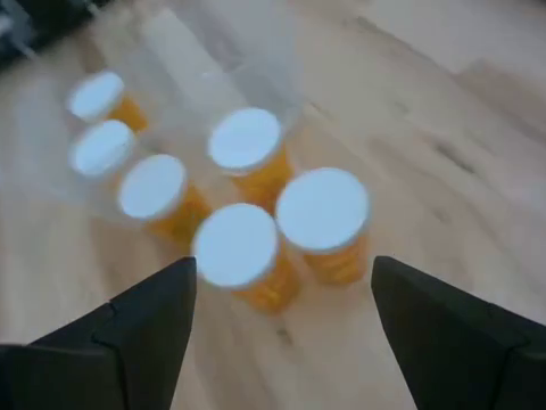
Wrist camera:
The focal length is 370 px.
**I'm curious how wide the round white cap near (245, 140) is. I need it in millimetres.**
44 mm

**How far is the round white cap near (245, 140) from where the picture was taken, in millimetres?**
217 mm

